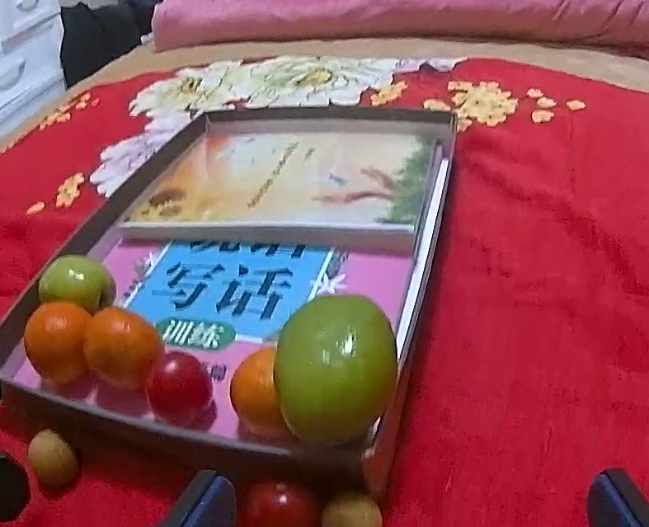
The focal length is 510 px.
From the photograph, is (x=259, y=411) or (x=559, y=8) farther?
(x=559, y=8)

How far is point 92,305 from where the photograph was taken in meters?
0.262

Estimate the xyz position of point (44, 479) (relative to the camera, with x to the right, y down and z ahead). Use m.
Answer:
(-0.135, 0.092, 0.195)

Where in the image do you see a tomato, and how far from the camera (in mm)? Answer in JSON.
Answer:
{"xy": [283, 519], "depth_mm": 161}

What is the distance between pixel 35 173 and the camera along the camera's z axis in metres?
0.466

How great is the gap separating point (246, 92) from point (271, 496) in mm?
454

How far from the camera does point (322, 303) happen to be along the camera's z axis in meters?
0.178

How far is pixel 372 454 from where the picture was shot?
15.9cm

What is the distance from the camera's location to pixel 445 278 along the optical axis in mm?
265

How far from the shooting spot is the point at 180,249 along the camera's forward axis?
0.323 m

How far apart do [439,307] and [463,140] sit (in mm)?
190

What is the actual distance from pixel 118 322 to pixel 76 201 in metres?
0.227

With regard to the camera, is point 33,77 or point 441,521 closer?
point 441,521

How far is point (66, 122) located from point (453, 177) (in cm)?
50.1

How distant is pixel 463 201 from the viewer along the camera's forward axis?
32.0 cm

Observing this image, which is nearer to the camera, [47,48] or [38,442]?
[38,442]

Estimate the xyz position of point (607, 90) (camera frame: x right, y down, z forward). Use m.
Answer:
(0.271, -0.184, 0.429)

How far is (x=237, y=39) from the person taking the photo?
2.574 feet
